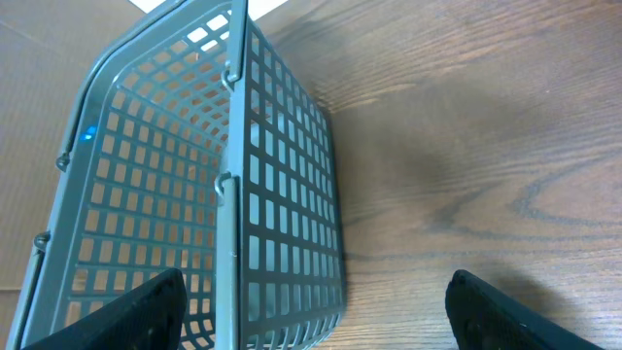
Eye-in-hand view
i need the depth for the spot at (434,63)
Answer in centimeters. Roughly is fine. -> It's about 48 cm away.
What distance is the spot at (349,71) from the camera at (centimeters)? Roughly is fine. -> It's 56 cm away.
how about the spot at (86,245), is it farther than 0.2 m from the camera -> yes
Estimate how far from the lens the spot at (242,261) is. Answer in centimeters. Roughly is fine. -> That's 20 cm.
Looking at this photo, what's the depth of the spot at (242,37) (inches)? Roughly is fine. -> About 11 in.
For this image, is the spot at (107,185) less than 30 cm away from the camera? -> no
